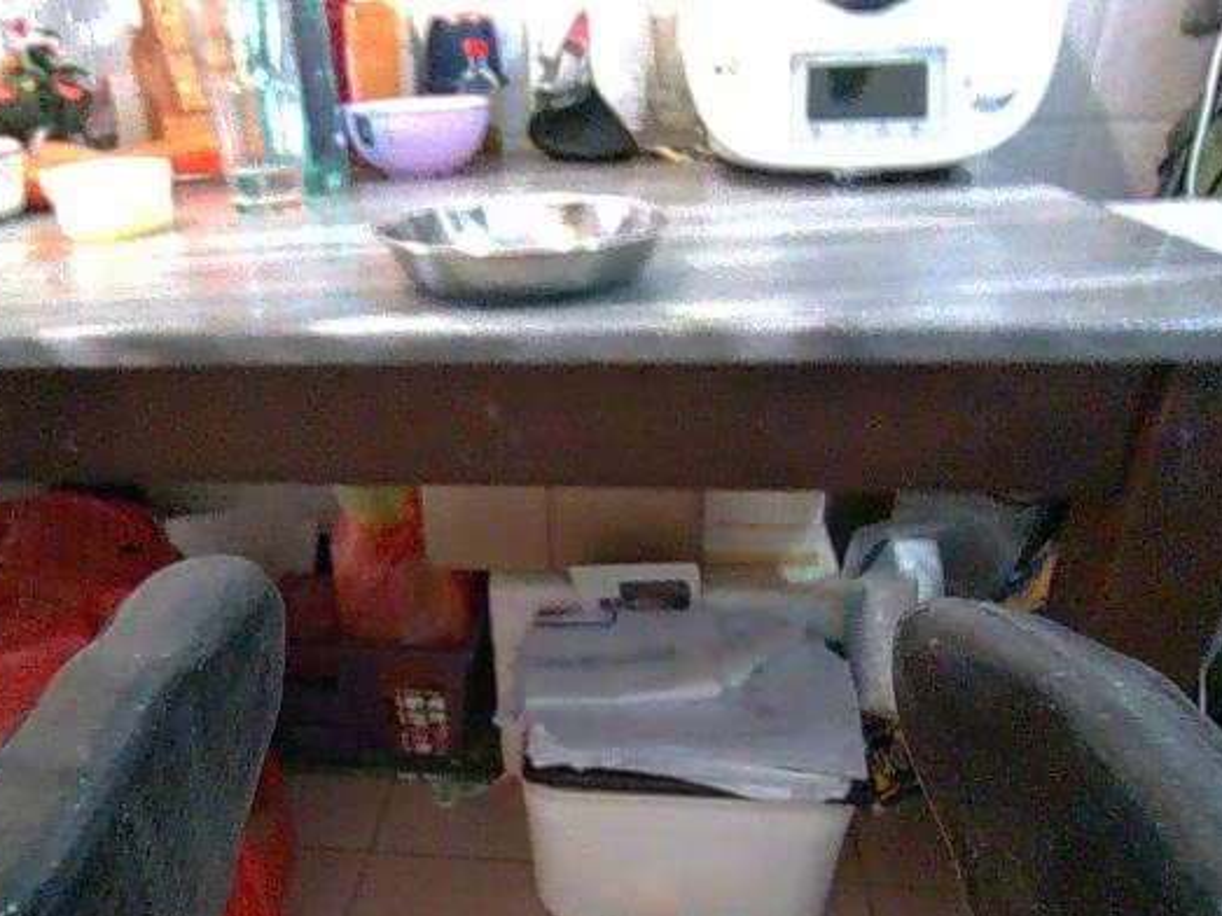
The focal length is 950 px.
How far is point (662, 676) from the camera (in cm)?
93.0
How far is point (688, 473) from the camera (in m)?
0.505
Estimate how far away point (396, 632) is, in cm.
115.3
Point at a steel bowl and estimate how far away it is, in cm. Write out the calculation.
Location: (487, 258)
Edge pixels: (391, 247), (653, 247)
Size in pixels = 653 - 391 = 262 px
Actual size ~ 13.3 cm
Depth = focal length * actual size / size in pixels = 950 * 13.3 / 262 = 48.2 cm
